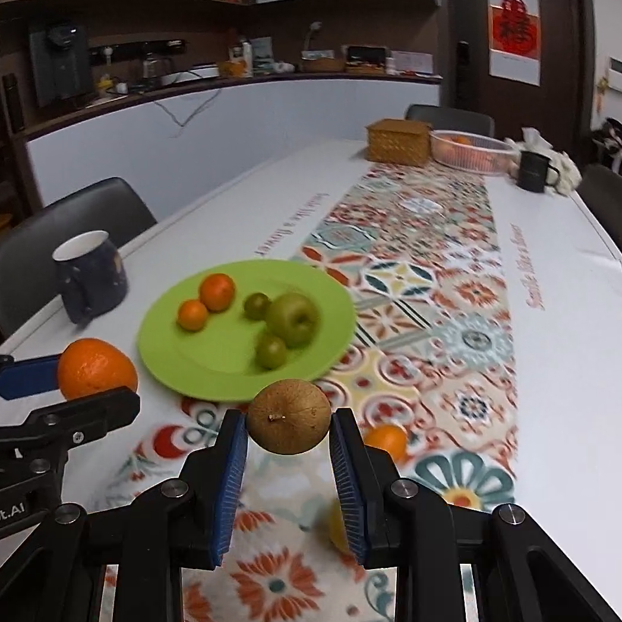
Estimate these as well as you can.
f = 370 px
Operator: With equal real widths, which would appear wider in the image: the brown fruit at x=287, y=417 or the dark mug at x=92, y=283?
Robot: the brown fruit
Operator: If you rescaled a life-size picture of the brown fruit at x=287, y=417 to the real size of the dark mug, would it get bigger?
Robot: yes
Operator: A case fits the brown fruit at x=287, y=417 snugly. Would there be room to spare if the dark mug were put in it instead?
Robot: no
Operator: Looking through the camera, which side of the brown fruit at x=287, y=417 does the dark mug sit on, right or left?
Robot: left
